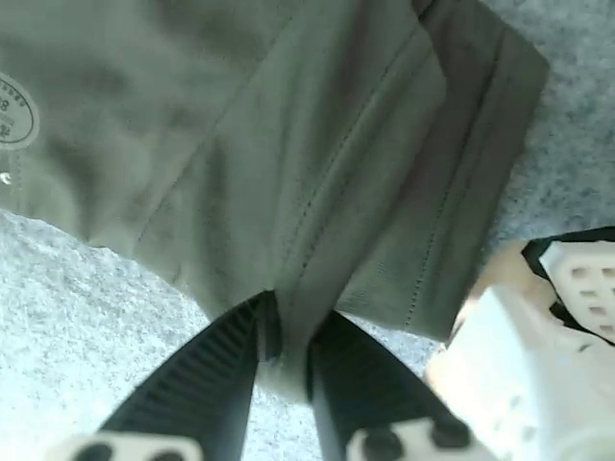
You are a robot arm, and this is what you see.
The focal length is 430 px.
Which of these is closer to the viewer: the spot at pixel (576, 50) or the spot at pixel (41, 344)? spot at pixel (576, 50)
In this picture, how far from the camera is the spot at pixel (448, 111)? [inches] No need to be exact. 6
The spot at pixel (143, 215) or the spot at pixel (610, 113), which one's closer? spot at pixel (610, 113)
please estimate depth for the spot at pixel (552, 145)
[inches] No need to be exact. 6
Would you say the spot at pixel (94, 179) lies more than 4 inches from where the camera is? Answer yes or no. Yes
